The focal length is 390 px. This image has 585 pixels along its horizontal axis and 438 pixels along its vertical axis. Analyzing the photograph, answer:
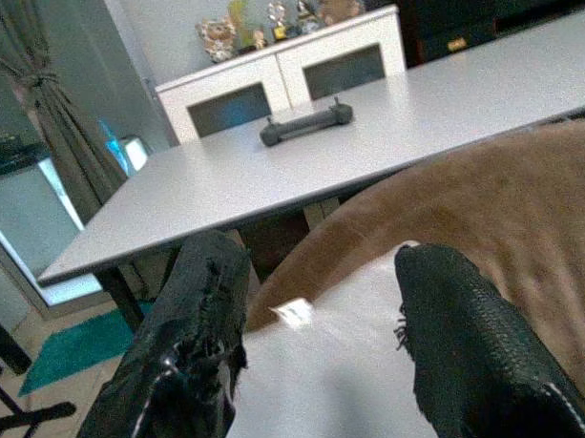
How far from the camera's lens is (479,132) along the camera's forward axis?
0.535m

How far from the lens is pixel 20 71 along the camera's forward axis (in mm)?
1308

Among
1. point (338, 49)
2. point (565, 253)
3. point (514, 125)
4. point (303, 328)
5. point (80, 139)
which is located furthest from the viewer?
point (80, 139)

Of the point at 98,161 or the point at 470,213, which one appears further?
the point at 98,161

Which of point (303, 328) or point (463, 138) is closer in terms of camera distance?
point (303, 328)

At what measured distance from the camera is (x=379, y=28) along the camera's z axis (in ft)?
3.368

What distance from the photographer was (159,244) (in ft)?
1.811

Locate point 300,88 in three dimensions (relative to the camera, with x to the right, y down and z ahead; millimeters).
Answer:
(23, -371, 1089)

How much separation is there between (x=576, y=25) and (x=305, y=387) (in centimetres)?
109.5

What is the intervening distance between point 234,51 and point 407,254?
1.343 metres

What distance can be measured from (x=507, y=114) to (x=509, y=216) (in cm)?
22.7

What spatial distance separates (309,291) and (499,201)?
0.751 ft

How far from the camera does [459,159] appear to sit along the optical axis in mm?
465

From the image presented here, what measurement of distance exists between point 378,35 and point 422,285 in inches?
43.34

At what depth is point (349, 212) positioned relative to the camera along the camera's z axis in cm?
47.4

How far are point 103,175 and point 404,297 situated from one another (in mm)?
1517

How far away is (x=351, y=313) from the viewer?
23.2 cm

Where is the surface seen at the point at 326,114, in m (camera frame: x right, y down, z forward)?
(0.072, -0.215, 0.792)

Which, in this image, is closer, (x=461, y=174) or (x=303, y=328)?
(x=303, y=328)

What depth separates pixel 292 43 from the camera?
103.0cm

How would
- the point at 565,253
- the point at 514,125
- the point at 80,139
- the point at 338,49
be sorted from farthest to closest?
1. the point at 80,139
2. the point at 338,49
3. the point at 514,125
4. the point at 565,253

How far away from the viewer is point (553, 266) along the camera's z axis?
1.288 ft

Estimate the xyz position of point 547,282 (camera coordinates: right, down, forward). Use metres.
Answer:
(0.263, 0.066, 0.393)
